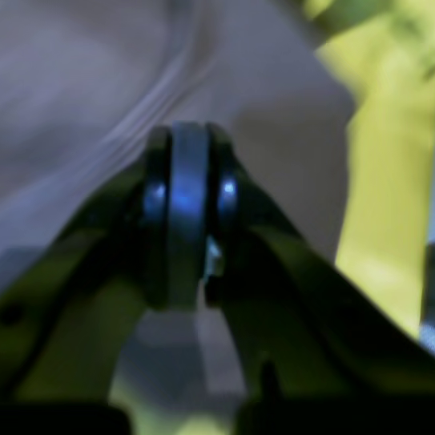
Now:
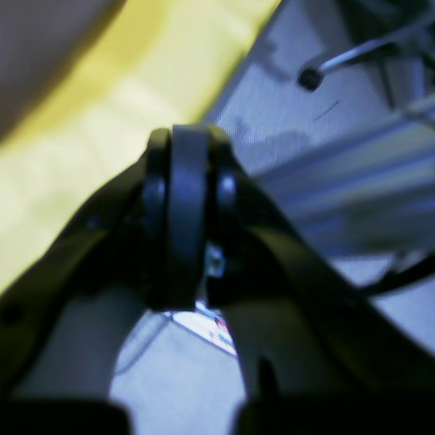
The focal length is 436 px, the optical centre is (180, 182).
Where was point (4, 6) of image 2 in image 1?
hidden
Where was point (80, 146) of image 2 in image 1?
hidden
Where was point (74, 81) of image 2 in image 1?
hidden
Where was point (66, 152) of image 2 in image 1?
hidden
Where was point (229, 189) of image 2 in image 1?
on the gripper
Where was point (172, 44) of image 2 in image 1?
[377, 180]
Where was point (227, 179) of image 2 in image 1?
on the gripper
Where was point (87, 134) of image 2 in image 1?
hidden
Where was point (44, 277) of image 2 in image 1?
on the gripper
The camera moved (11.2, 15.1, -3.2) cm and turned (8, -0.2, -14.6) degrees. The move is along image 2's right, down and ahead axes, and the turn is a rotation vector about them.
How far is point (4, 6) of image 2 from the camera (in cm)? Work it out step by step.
In image 1: hidden, so can't triangulate
Depth by eye ≈ 23.9 cm
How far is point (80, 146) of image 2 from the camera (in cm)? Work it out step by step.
In image 1: hidden, so can't triangulate
Depth by eye ≈ 23.5 cm
